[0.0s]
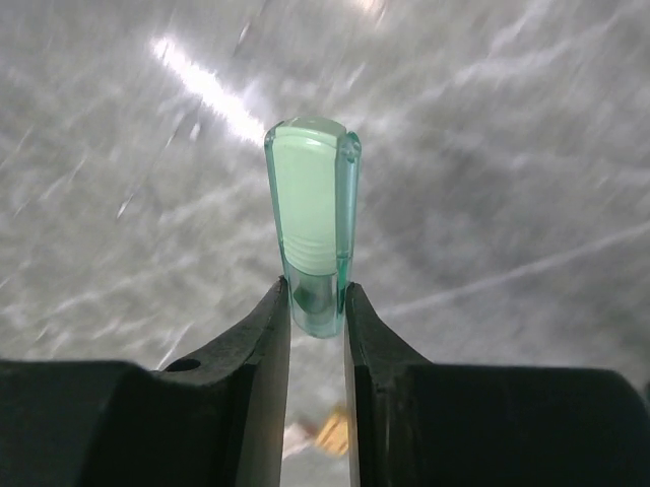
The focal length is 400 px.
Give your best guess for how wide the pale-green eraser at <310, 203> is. approx. 2.4 cm
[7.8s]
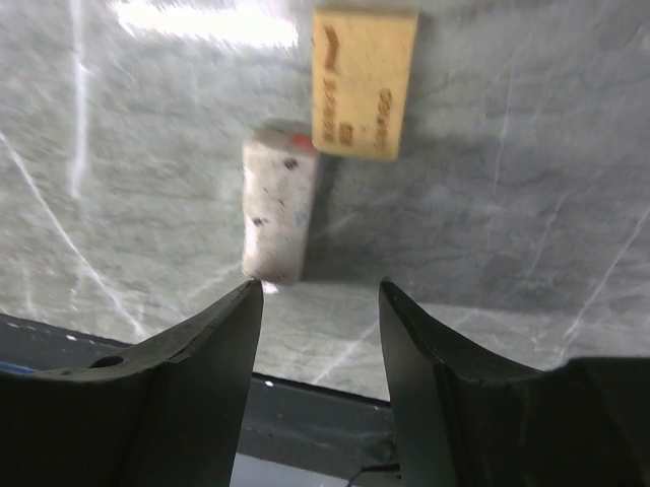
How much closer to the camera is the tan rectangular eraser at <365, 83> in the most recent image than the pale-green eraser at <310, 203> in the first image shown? 2.7 cm
